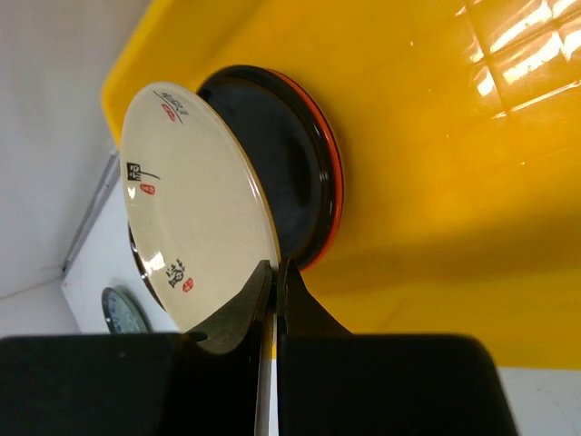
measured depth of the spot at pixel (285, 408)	3.0 centimetres
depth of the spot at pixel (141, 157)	20.5 centimetres
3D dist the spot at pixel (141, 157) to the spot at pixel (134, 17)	15.6 centimetres
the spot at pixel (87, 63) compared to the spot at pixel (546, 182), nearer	the spot at pixel (546, 182)
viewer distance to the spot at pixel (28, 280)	78.6 centimetres
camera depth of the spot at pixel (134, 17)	28.6 centimetres
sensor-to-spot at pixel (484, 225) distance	18.8 centimetres
